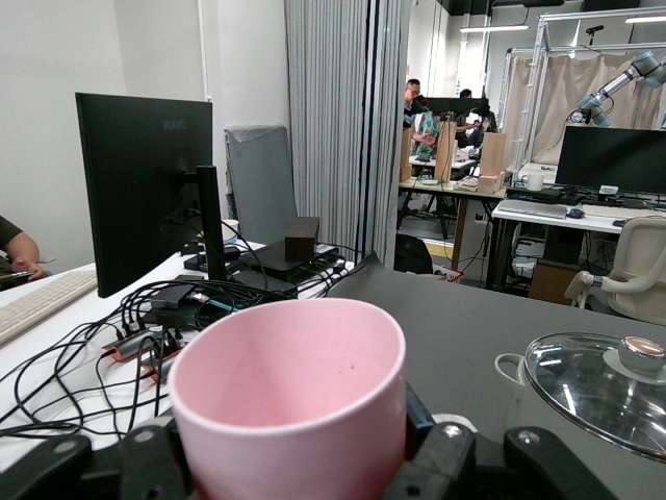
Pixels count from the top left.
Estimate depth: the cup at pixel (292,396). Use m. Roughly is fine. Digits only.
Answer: 0.14
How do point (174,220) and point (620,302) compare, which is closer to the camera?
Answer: point (174,220)
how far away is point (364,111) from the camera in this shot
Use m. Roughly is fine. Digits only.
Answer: 1.09
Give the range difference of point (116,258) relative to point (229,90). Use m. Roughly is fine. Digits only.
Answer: -1.39
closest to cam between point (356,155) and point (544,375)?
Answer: point (544,375)
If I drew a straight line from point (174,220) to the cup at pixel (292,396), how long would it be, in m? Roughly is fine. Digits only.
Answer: 0.80
